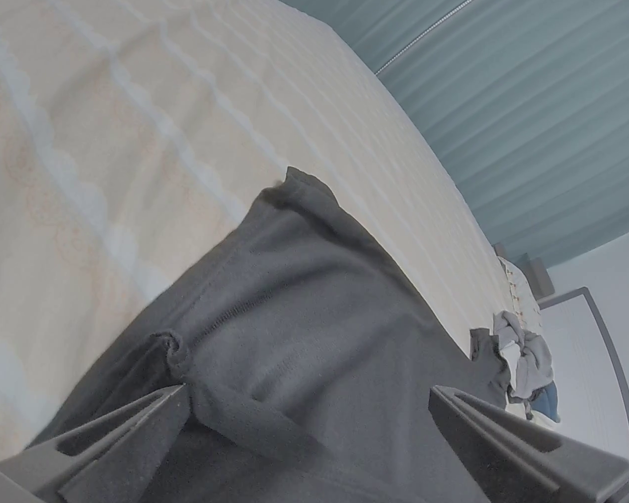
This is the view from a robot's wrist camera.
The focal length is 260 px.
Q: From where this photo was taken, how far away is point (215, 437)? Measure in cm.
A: 9.4 centimetres.
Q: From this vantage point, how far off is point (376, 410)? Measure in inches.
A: 6.6 inches.
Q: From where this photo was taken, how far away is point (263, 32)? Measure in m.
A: 0.363 metres.
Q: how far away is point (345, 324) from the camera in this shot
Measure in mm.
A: 182 millimetres.
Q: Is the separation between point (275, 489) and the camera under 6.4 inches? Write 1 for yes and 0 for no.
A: 1
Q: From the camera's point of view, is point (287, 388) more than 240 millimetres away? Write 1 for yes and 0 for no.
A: 0
